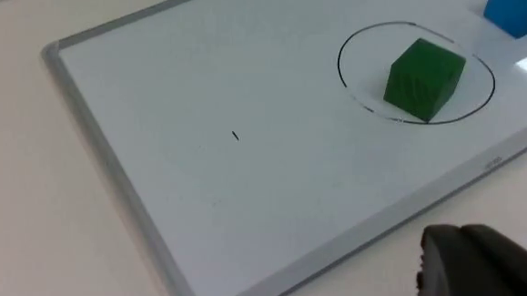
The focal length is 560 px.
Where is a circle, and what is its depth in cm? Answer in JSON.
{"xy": [368, 54], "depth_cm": 59.8}
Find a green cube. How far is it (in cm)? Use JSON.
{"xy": [424, 75], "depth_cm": 50.0}
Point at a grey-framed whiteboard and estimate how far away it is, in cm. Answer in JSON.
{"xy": [227, 101], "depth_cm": 55.9}
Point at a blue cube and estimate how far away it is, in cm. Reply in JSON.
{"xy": [505, 10], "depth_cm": 60.1}
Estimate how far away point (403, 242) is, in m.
0.443
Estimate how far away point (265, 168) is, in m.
0.497
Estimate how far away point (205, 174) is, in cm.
49.5
